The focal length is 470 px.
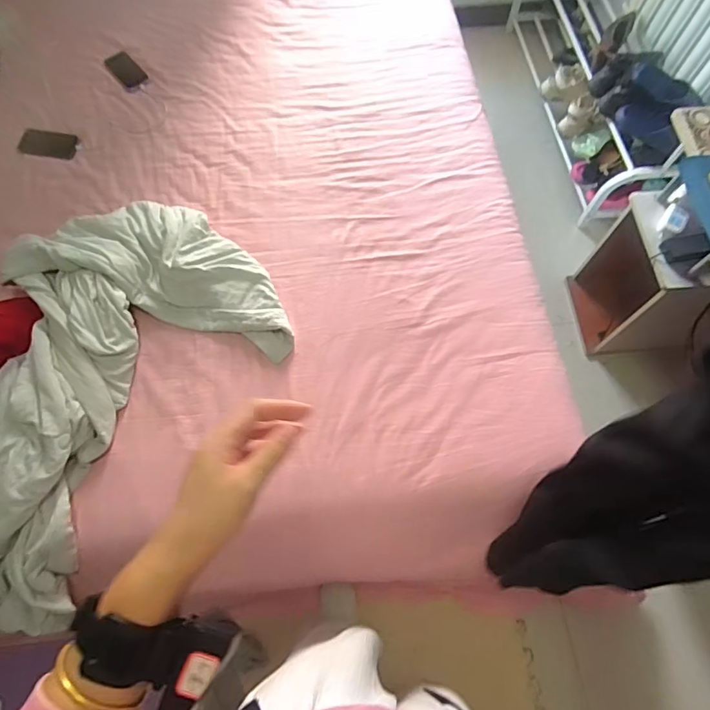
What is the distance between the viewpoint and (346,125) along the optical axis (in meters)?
1.288

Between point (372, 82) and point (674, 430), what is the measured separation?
1.236 metres

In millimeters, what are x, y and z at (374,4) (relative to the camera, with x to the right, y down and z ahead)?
(59, -1092, 1460)

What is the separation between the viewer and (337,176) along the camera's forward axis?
1.208m

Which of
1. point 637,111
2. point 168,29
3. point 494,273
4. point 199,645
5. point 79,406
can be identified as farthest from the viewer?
point 637,111

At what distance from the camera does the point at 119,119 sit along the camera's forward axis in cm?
128.6

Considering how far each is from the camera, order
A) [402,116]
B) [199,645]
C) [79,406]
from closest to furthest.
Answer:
[199,645] → [79,406] → [402,116]

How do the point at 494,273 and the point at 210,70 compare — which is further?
the point at 210,70

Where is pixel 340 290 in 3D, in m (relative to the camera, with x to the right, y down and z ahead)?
(-0.034, -0.150, 1.081)

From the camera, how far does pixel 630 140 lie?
1655 mm

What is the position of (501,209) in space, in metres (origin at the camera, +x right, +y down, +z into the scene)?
(0.363, -0.360, 1.158)

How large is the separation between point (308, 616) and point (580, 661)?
77.5 cm

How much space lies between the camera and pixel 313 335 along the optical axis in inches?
41.11

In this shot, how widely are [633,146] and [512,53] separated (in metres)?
1.030

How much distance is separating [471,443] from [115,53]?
149.8cm

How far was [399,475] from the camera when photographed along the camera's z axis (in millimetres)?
916

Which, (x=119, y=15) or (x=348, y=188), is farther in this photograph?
(x=119, y=15)

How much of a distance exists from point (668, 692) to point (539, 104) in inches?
86.79

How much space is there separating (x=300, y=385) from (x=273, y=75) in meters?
0.942

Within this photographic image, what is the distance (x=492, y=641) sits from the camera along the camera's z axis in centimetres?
131.8

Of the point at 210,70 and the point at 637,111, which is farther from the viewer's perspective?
the point at 637,111

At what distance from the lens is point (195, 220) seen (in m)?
1.084

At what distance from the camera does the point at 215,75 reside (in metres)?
1.354
